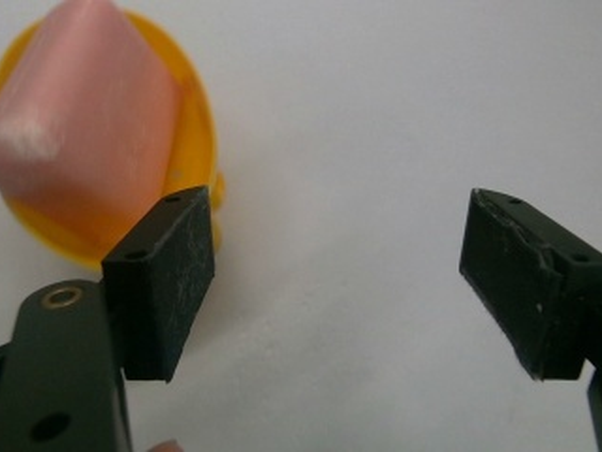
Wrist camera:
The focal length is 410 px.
Between the surface at column 333, row 211 and the round yellow plastic dish at column 196, row 134, the distance is seven centimetres.
The surface at column 239, row 366 and the surface at column 307, row 247 are six centimetres apart.
The camera sees the surface at column 459, row 285 at a depth of eighteen centimetres.
Weighing the surface at column 258, row 36 against the surface at column 307, row 247 for camera distance, the nearer is the surface at column 307, row 247.
In this image, the depth of the round yellow plastic dish at column 196, row 134 is roughly sixteen centimetres.
The nearer to the camera, of the surface at column 239, row 366 and the surface at column 429, row 176, is the surface at column 239, row 366.
The scene depth at the surface at column 307, row 170 is twenty-one centimetres.
By my estimate, the surface at column 333, row 211 is twenty centimetres from the camera.
